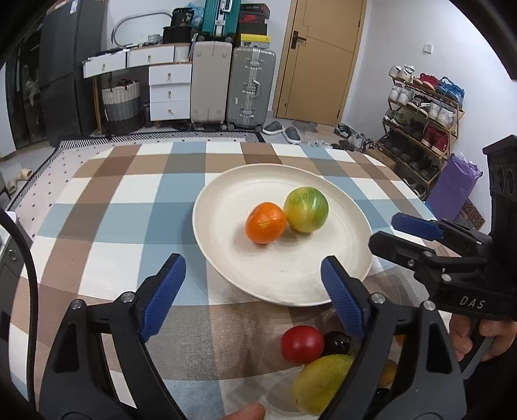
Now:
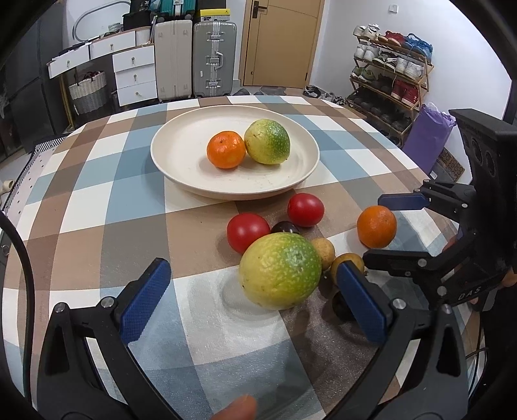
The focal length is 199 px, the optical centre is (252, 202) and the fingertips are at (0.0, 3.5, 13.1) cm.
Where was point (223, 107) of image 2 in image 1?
[266, 166]
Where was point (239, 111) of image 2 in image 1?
[283, 172]
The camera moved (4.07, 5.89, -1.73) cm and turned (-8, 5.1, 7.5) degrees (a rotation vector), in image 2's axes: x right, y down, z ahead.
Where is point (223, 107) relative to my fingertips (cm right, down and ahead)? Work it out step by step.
Same point in image 1: (266, 166)
Lens distortion: too large to triangulate
Depth ≈ 28.2 cm
Right of the camera ≈ -4.6 cm
Down from the camera ≈ -14.7 cm
Offset = (right, down, depth) - fingertips = (-4.6, -14.7, 28.2) - (0.0, 3.5, 13.1) = (-4.6, -18.2, 15.1) cm
Between the fingers? no
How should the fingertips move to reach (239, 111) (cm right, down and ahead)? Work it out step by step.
Same point in image 1: (283, 172)
Lens distortion: too large to triangulate
Depth ≈ 28.8 cm
Right of the camera ≈ -2.0 cm
Down from the camera ≈ -14.2 cm
Offset = (right, down, depth) - fingertips = (-2.0, -14.2, 28.8) - (0.0, 3.5, 13.1) = (-2.0, -17.7, 15.7) cm
Between the fingers? no
